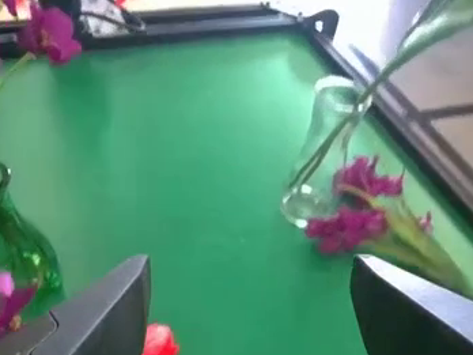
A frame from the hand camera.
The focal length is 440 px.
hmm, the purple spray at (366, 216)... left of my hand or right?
Right.
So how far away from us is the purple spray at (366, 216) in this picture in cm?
Approximately 40.3 centimetres.
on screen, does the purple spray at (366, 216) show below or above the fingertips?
Above.
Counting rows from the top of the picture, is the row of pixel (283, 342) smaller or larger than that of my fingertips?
Larger.
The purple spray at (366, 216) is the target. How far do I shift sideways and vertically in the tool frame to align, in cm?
Right 12.2 centimetres / down 9.8 centimetres.
